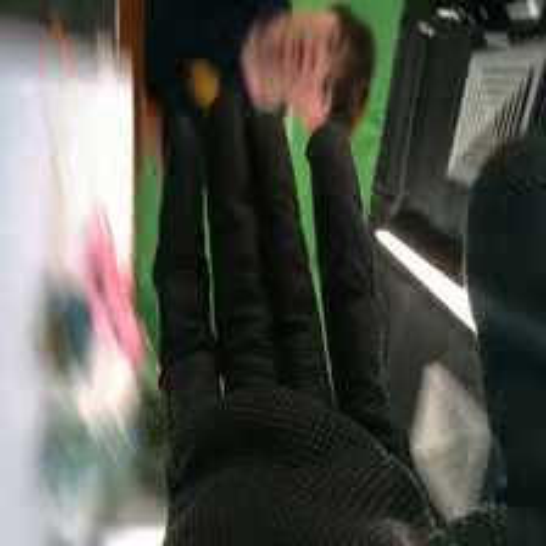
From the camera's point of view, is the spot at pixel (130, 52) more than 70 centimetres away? no
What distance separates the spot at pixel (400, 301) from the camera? 250.6 centimetres.
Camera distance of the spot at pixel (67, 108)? Its depth is about 21.5 centimetres.
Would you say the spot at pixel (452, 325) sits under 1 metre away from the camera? no
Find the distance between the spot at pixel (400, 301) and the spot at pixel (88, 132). They're about 261.7 centimetres apart.
